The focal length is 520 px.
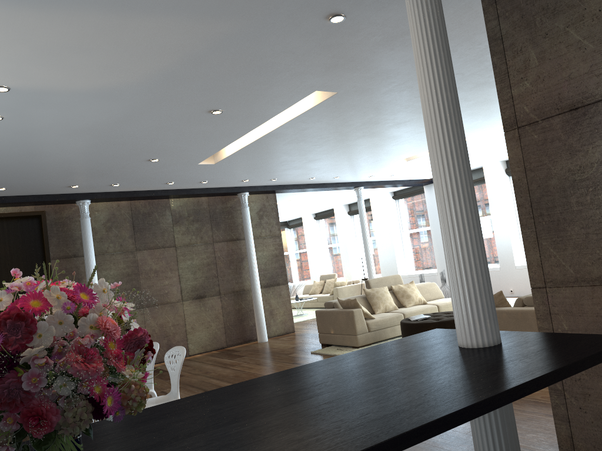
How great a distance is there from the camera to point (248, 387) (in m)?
2.02

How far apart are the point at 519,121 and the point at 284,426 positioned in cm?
259

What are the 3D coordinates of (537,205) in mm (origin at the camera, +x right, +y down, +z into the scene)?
(1455, -121, 3206)

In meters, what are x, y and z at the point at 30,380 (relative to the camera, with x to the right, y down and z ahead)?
(-0.62, 0.36, 1.20)

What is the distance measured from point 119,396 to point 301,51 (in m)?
3.26

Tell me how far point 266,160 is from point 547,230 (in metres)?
5.25

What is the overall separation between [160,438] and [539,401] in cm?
369

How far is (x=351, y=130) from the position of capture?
267 inches

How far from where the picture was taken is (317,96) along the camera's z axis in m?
5.43

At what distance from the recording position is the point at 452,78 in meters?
2.25

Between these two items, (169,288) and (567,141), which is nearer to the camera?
(567,141)

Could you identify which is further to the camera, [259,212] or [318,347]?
[259,212]

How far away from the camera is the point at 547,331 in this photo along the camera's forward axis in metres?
3.22

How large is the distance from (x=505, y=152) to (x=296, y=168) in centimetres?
452

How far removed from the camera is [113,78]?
13.2ft

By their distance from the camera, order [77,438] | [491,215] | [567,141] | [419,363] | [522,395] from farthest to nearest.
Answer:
[491,215]
[567,141]
[419,363]
[522,395]
[77,438]

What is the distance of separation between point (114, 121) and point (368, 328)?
186 inches

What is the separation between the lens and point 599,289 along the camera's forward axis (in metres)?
2.94

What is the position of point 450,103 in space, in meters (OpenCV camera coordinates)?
(0.63, -0.52, 2.22)

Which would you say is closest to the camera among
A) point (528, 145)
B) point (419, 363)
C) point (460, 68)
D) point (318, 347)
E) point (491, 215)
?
point (419, 363)

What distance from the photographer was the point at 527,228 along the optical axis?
3274 millimetres

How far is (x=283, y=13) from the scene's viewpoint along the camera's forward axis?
337 centimetres

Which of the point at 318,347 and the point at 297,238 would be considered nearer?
the point at 318,347
